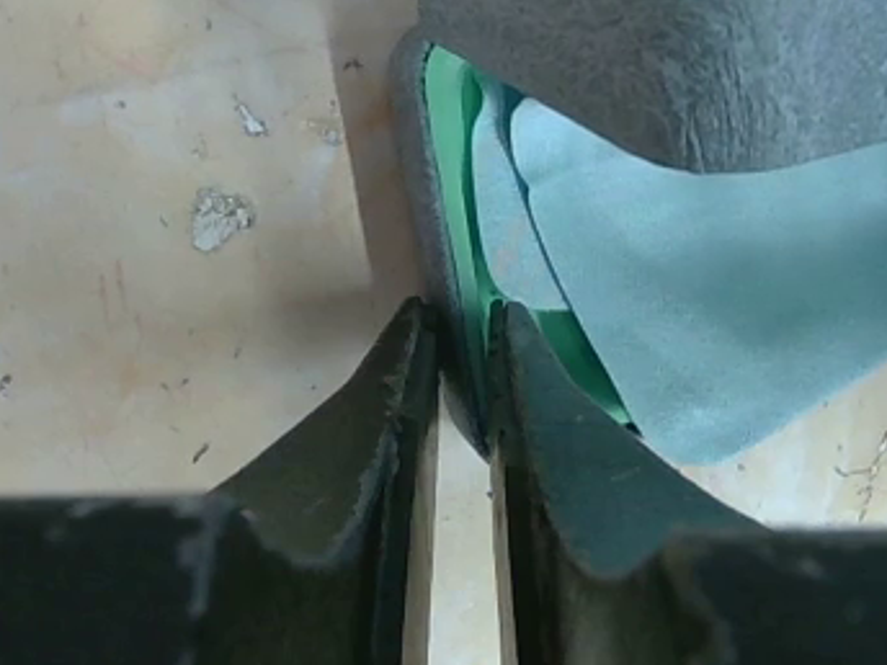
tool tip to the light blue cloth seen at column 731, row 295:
4.3 centimetres.
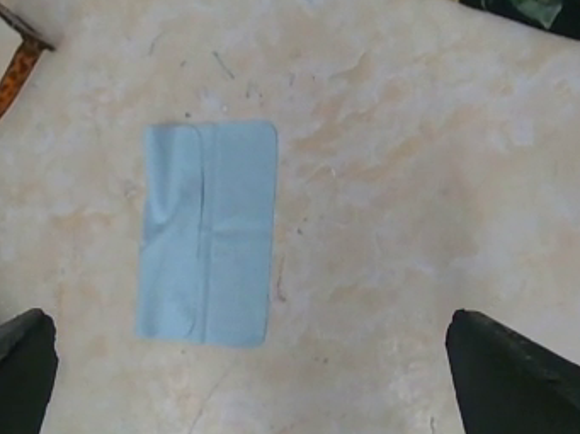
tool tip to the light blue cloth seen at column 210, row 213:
27.1 centimetres.
